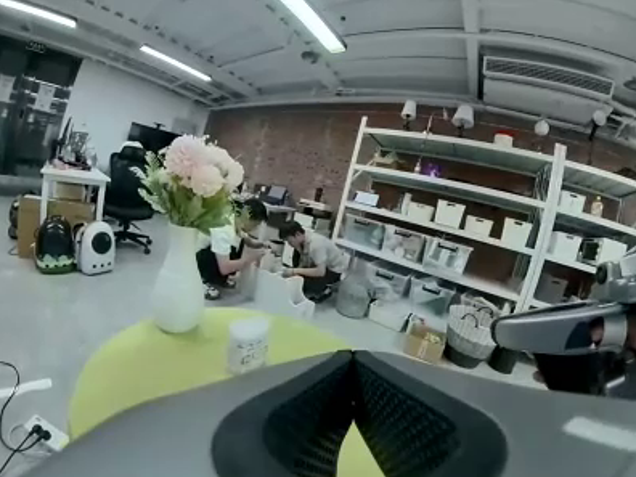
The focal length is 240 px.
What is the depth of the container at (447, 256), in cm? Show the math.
Physical size ≈ 38.2 cm
Opposite edges: (425, 250), (466, 260)
Apparent size = √((466 - 425)² + (260 - 250)²) = 42 px
Depth = focal length × physical size / apparent size = 240 × 38.2 / 42 = 218.3 cm
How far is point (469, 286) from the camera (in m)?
2.026
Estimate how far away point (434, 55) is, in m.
2.258
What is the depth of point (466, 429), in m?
0.047
